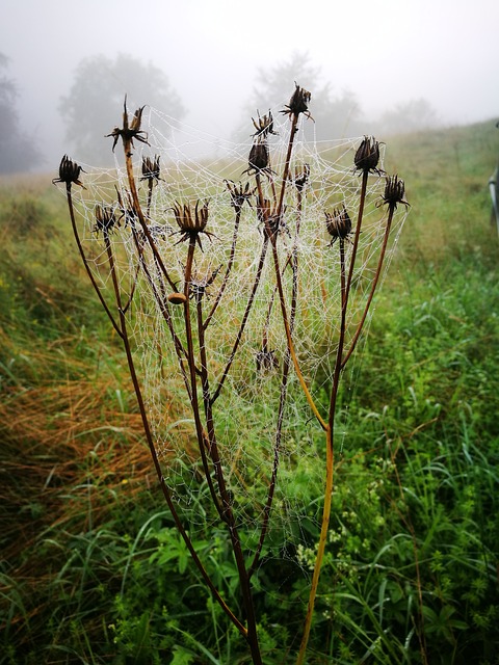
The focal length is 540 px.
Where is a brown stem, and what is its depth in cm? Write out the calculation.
Pixel: (327, 462)
Edges: (303, 662), (343, 241)
Size in pixels = sqrt((343 - 303)^2 + (662 - 241)^2) = 423 px
Real size ≈ 24.4 cm
Distance from the camera = focal length * real size / size in pixels = 540 * 24.4 / 423 = 31.1 cm
